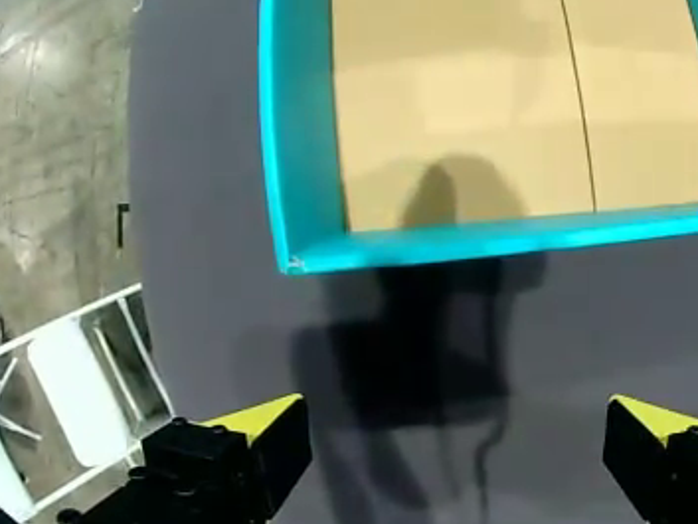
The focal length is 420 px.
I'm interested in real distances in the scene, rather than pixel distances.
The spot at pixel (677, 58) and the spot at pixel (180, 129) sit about 0.488m from each other.
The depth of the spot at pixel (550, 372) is 0.332m.
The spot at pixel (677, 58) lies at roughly 0.264m from the camera.
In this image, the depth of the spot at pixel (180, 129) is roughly 0.384m.
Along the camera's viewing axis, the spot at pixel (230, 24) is 0.362m out.
